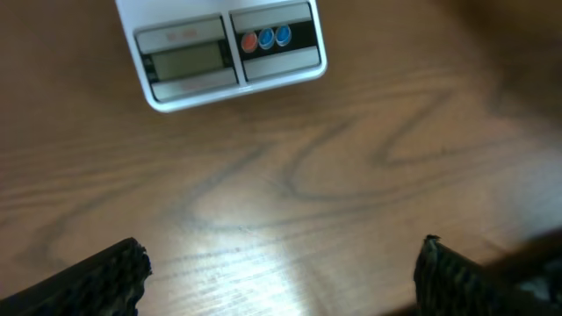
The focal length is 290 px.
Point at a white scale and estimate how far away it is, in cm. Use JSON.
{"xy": [219, 49], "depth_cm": 22.6}
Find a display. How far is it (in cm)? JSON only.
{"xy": [182, 62], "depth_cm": 22.1}
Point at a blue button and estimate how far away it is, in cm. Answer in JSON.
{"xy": [266, 40], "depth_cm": 23.2}
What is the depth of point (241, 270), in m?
0.256
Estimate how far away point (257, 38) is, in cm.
23.0
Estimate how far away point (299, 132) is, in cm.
26.0
